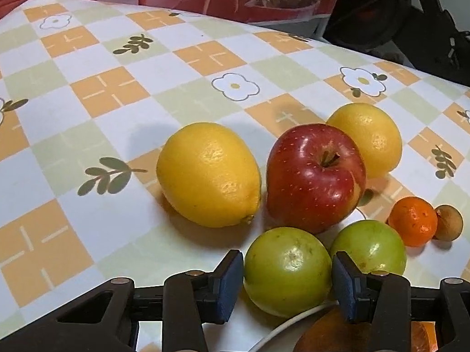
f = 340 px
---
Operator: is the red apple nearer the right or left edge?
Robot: right
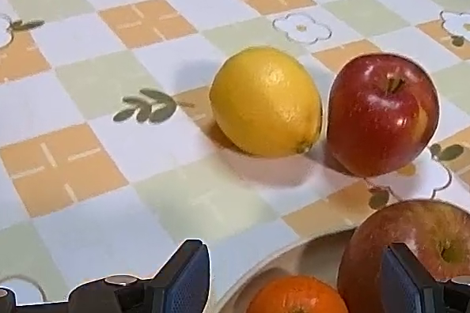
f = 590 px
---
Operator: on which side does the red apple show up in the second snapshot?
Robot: right
